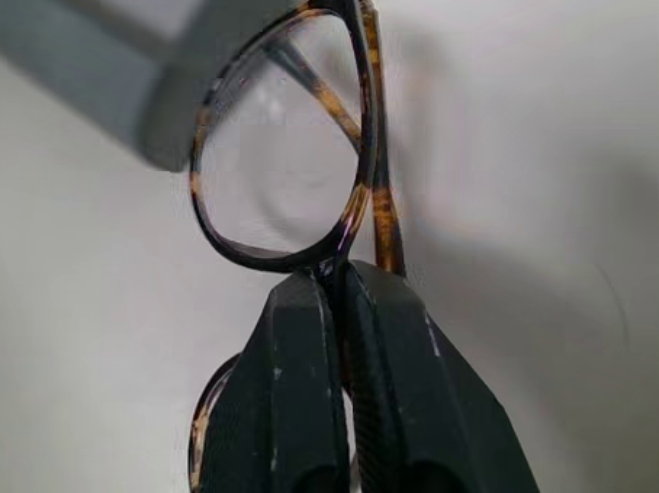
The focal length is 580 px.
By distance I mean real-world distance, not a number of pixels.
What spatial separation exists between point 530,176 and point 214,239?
0.247 ft

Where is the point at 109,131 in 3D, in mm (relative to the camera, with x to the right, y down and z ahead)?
(-56, -29, 141)

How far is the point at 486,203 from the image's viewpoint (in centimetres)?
13.4

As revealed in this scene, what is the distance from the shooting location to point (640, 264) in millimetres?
123

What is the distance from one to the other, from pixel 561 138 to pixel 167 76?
94mm

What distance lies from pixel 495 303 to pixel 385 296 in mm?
53

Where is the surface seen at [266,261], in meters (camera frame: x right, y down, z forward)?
(-0.014, 0.003, 0.123)

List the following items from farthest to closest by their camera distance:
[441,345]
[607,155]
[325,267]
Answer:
[607,155] → [325,267] → [441,345]

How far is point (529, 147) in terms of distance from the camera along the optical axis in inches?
5.37

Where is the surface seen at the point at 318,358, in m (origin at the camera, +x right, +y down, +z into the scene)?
(-0.001, 0.014, 0.070)

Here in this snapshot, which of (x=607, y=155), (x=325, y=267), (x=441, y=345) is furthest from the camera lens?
(x=607, y=155)

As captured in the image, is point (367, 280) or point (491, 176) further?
point (491, 176)

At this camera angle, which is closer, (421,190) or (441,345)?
(441,345)

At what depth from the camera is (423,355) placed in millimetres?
70

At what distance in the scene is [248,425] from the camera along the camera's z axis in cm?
6.4

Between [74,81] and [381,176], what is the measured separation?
0.272ft

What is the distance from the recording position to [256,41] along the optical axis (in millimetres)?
144

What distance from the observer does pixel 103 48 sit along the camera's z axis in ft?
0.45

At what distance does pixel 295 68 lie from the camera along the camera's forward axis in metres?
0.15

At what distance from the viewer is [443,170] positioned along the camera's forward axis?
0.453ft

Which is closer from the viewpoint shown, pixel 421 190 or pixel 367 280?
pixel 367 280

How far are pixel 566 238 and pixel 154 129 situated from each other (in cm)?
10.0

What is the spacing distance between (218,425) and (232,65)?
0.10 meters
